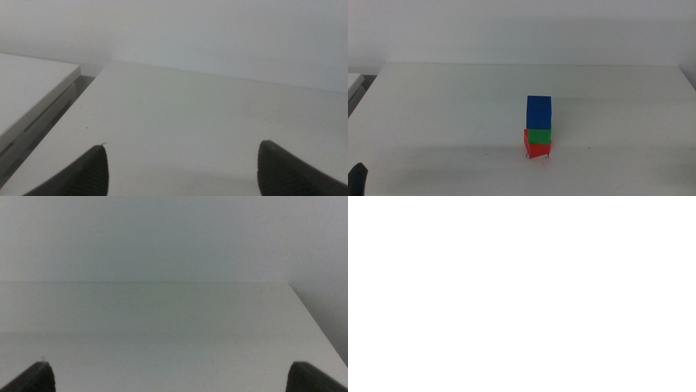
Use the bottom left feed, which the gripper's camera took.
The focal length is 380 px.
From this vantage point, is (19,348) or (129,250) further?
(129,250)

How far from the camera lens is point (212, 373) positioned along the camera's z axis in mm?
448

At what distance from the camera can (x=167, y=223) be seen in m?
0.634

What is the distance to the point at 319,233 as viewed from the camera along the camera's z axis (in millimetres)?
652

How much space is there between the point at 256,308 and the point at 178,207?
20.6 cm

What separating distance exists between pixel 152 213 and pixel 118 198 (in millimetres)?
60

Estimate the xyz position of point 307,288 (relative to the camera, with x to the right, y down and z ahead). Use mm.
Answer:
(240, -9, 696)

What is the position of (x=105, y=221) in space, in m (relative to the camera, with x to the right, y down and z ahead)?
(-0.115, -0.122, 0.626)

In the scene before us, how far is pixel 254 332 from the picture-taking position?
1.754ft

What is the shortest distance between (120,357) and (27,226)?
307 mm

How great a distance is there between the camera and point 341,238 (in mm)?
658

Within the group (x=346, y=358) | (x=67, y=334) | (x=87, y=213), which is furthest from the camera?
(x=346, y=358)

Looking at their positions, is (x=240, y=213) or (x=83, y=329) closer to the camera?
(x=83, y=329)

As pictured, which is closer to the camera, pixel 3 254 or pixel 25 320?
pixel 25 320

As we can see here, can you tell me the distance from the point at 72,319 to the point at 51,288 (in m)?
0.111

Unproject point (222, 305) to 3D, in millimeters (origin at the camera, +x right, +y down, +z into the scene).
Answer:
(77, 18, 600)

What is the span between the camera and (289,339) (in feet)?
1.722

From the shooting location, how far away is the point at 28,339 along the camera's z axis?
0.487m

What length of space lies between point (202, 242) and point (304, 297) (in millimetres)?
216

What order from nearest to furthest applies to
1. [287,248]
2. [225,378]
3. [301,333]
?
[225,378] → [301,333] → [287,248]

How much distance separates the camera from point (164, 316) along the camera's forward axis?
0.561 metres

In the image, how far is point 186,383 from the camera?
429 millimetres

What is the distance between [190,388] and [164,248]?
0.295 metres
